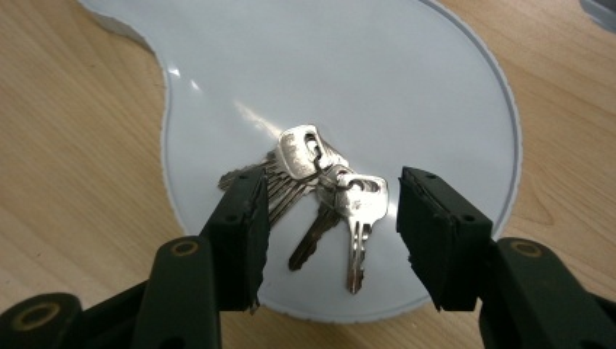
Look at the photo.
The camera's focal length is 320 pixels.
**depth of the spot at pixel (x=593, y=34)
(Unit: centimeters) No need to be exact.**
17

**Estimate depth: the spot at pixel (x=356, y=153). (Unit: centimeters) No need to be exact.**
15

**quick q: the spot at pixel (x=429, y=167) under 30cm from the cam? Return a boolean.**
True

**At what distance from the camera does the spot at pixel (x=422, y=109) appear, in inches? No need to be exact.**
6

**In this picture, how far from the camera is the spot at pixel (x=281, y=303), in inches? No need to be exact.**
5

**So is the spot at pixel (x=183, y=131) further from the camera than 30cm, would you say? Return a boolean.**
False

